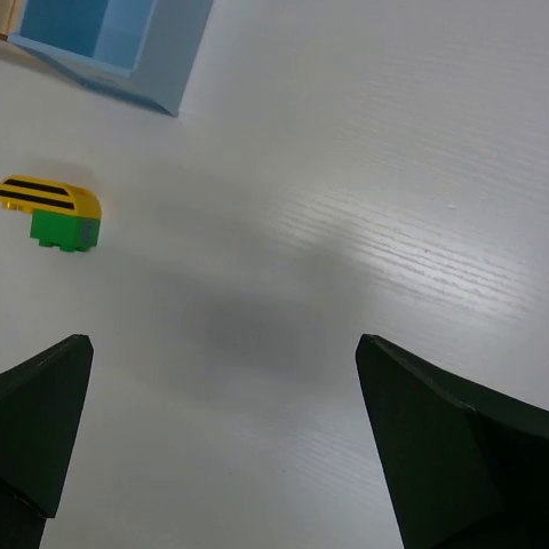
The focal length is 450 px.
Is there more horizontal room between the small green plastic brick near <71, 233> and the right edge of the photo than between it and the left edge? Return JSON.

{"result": "yes"}

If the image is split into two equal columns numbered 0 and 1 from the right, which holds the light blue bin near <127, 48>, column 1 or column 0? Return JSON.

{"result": "column 1"}

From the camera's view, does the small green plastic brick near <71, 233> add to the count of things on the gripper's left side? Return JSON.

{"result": "yes"}

